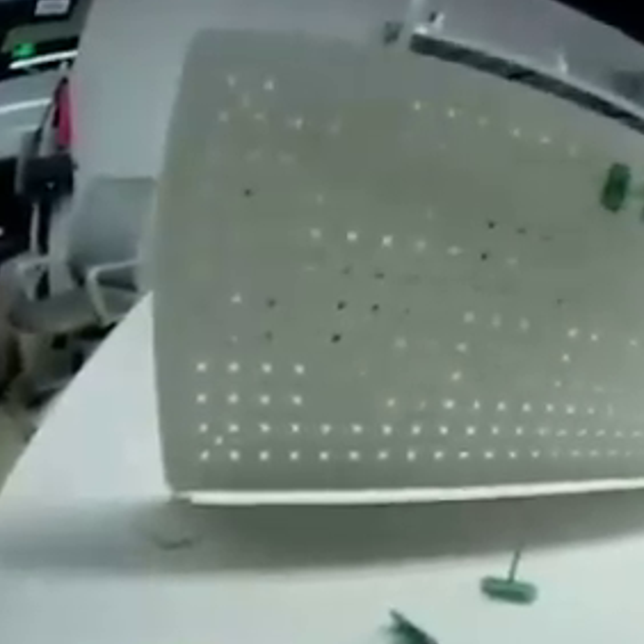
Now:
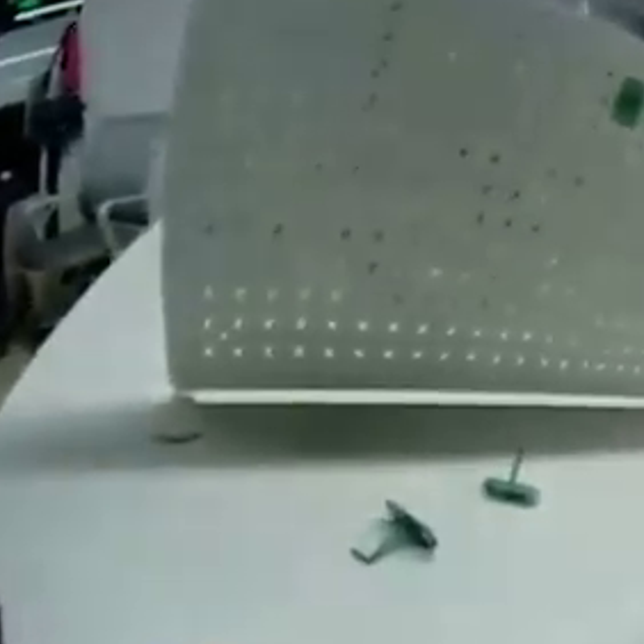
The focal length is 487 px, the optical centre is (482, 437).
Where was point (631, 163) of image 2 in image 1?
[614, 241]
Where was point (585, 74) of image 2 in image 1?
[571, 159]
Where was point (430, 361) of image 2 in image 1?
[424, 459]
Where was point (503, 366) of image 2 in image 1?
[497, 459]
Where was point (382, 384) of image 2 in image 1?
[377, 483]
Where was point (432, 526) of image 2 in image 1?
[434, 631]
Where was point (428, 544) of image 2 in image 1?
out of view
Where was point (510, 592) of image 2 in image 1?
out of view
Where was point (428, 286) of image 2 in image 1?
[420, 385]
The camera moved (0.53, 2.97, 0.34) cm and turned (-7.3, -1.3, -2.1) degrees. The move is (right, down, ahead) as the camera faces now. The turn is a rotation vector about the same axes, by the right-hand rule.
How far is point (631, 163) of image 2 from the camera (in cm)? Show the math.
In image 1: (614, 241)
Lens distortion: too large to triangulate
Depth ≈ 36.6 cm
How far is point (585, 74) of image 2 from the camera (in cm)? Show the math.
In image 1: (571, 159)
Lens distortion: too large to triangulate
Depth ≈ 30.1 cm
